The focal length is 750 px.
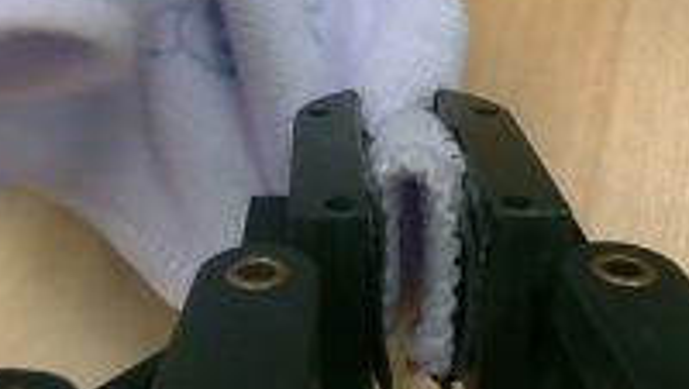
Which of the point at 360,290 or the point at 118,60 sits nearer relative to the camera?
the point at 360,290

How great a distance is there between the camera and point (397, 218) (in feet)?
0.32

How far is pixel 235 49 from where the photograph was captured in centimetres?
12.1

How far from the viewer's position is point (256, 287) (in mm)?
74

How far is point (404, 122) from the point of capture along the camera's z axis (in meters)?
0.11

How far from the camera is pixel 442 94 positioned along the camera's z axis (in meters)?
0.11

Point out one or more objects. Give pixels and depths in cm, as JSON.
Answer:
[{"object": "cloth", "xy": [129, 15], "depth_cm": 10.9}]

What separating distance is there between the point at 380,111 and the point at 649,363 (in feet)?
0.20

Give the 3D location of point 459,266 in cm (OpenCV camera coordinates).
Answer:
(1.4, 0.9, 9.2)

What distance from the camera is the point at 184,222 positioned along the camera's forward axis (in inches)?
4.75

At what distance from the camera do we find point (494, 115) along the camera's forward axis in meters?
0.10

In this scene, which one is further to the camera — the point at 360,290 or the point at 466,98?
the point at 466,98

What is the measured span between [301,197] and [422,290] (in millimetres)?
21

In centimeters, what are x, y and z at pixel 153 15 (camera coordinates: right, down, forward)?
(-3.0, -2.8, 11.6)

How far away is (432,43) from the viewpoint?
12.0cm

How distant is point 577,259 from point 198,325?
0.127ft

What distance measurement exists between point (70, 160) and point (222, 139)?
2.4 centimetres
